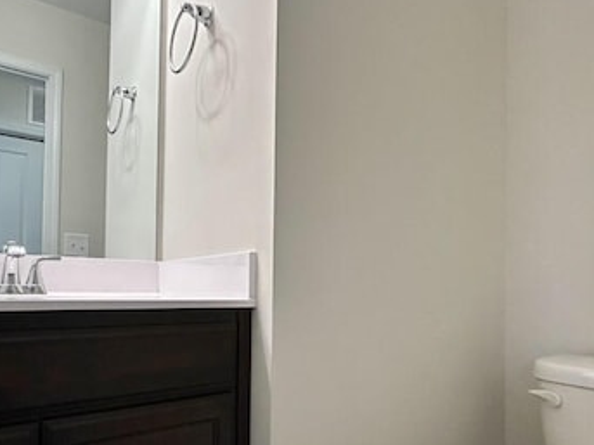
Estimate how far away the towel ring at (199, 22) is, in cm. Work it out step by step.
Opposite edges: (204, 4), (171, 72)
Real span ≈ 19.1 cm
Apparent span = sqrt((204 - 171)^2 + (72 - 4)^2) = 76 px
Focal length ≈ 480 px
Distance = focal length * real span / apparent span = 480 * 19.1 / 76 = 120.6 cm
